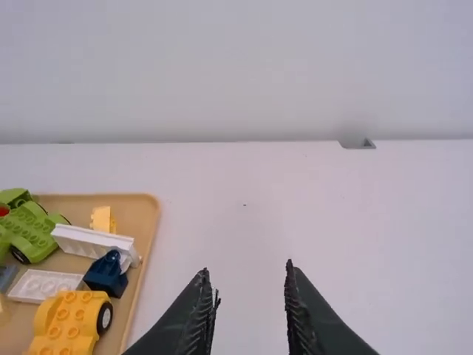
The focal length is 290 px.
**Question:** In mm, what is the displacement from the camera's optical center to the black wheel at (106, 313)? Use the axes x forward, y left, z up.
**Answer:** [271, 130, -126]

